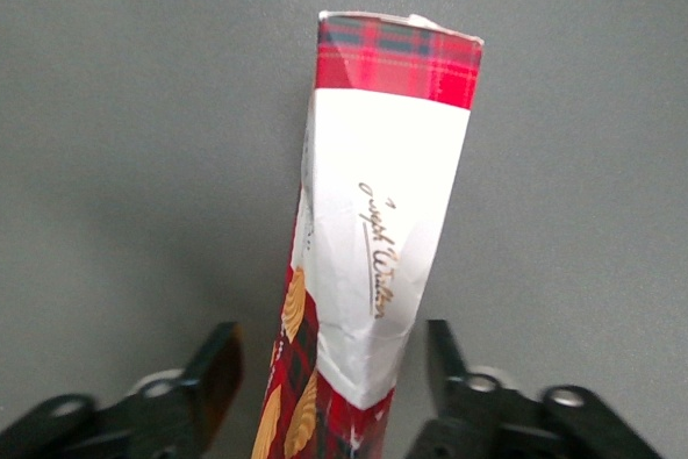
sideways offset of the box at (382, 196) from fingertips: 1.7 centimeters to the right
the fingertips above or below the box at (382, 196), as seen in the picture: below
